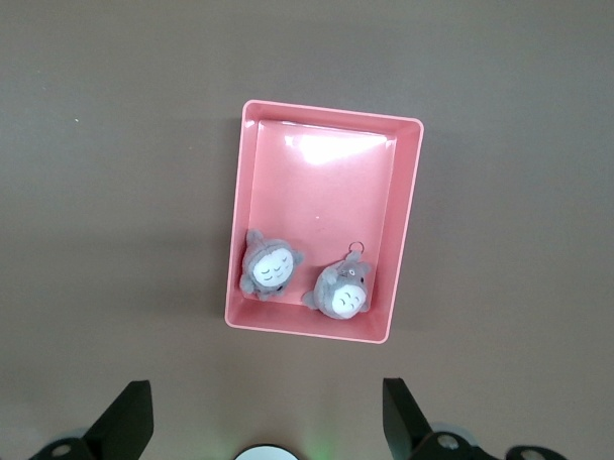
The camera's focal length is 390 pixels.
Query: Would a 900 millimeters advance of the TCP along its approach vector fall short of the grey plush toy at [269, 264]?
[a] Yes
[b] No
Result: [b]
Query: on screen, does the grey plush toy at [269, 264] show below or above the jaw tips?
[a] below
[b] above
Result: [b]
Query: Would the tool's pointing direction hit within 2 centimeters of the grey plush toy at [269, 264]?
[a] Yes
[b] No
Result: [b]
